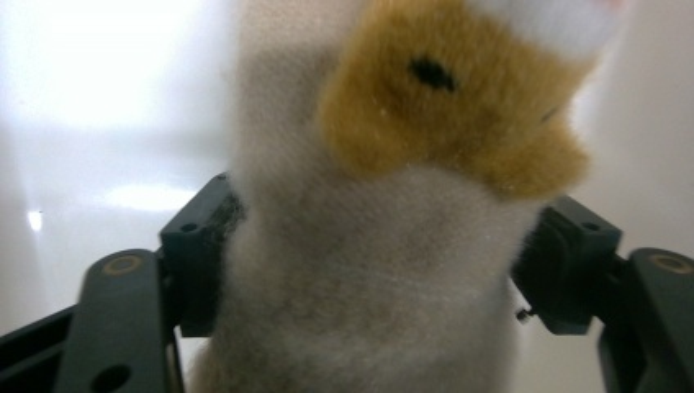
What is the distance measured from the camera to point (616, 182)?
0.141 meters

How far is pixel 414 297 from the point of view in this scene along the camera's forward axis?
2.54 inches

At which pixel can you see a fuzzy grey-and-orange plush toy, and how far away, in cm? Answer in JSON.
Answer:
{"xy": [383, 246], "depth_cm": 6.3}

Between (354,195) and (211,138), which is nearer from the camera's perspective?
(354,195)

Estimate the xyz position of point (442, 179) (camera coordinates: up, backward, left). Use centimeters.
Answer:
(0.3, -6.2, -1.7)

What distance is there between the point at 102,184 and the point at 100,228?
0.014m

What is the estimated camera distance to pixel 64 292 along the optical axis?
11.3 centimetres

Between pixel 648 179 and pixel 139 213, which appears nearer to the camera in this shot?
pixel 139 213

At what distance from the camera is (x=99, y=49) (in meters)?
0.094

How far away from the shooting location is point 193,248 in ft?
0.237

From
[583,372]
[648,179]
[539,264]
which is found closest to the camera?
[539,264]

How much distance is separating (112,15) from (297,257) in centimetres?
8.4

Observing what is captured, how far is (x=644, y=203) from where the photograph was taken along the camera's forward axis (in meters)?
0.147

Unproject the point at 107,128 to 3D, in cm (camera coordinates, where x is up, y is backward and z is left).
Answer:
(2.0, -10.1, 6.9)

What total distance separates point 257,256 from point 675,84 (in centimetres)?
16.2

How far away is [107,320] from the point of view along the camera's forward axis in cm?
5.5

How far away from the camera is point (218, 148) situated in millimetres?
109

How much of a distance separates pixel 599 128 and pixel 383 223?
0.115 m
